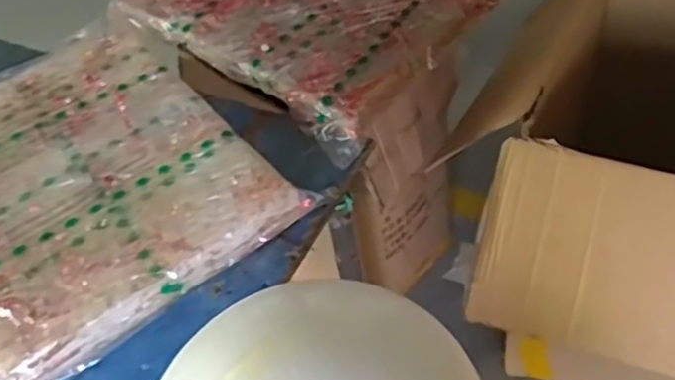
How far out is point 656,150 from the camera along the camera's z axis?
4.526 feet

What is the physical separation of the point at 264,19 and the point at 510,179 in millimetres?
463

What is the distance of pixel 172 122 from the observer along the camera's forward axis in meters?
0.944

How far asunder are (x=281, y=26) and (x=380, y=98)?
0.746 ft

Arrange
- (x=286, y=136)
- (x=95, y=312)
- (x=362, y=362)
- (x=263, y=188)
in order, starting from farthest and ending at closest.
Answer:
(x=286, y=136) > (x=263, y=188) > (x=95, y=312) > (x=362, y=362)

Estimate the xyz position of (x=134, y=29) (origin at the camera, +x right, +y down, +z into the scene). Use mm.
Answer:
(-327, -264, 1135)

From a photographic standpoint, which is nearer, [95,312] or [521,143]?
[95,312]

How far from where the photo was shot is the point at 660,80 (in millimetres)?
1320

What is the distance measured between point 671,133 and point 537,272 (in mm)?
680

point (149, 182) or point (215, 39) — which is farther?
point (215, 39)

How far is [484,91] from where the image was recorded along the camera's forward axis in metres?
1.300

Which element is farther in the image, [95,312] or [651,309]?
[651,309]

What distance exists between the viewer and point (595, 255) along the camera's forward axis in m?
0.855

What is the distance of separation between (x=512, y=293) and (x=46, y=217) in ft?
1.924

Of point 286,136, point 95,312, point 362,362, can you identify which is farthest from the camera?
point 286,136

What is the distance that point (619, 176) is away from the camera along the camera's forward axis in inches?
32.96

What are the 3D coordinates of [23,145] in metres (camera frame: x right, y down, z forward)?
(-0.418, -0.062, 0.963)

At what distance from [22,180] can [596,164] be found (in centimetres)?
74.2

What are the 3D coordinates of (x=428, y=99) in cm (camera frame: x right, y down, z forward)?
(16.7, -16.4, 119.8)

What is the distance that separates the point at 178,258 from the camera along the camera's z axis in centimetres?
78.0

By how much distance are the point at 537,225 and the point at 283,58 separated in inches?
16.97

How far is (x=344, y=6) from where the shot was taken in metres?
1.041

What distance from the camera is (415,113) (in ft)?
3.742
